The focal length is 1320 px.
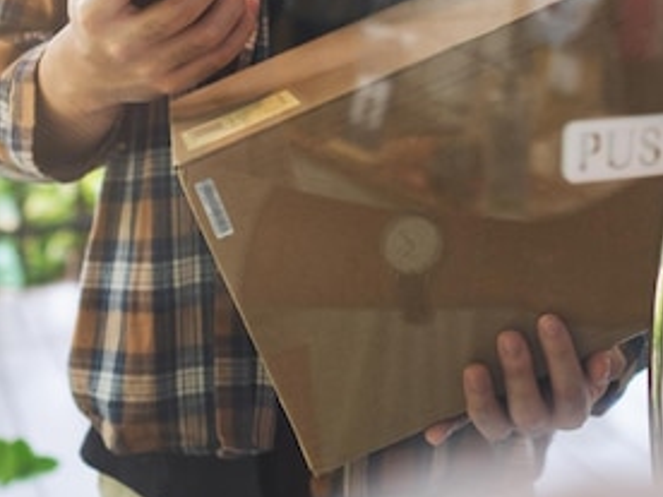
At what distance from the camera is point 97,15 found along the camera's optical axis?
0.66 m

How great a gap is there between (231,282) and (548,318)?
6.8 inches

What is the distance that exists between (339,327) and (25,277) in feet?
1.39

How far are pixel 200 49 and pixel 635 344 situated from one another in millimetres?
293

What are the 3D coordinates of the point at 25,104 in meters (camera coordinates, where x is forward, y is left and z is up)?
(0.76, 0.17, 0.08)

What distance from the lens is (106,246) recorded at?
33.3 inches

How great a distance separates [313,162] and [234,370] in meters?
0.20

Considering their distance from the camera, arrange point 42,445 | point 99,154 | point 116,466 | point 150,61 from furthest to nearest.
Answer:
point 42,445, point 116,466, point 99,154, point 150,61

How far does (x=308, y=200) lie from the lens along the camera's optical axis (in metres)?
0.67

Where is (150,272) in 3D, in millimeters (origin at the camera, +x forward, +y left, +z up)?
(834, 114, -15)

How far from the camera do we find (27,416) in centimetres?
131

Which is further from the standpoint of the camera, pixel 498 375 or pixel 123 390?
pixel 123 390

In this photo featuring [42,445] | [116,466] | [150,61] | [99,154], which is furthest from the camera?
[42,445]

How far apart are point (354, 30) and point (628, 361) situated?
244mm

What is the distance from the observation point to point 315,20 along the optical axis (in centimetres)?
74

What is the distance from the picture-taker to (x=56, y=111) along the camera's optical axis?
0.75 m

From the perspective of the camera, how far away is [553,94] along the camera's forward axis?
70cm

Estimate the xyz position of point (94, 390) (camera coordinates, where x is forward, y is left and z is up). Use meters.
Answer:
(0.89, 0.16, -0.10)

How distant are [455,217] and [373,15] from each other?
0.12 metres

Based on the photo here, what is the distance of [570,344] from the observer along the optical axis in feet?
2.37

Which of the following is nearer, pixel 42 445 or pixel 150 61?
pixel 150 61

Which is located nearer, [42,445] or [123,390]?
[123,390]

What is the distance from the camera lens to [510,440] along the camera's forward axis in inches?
31.9
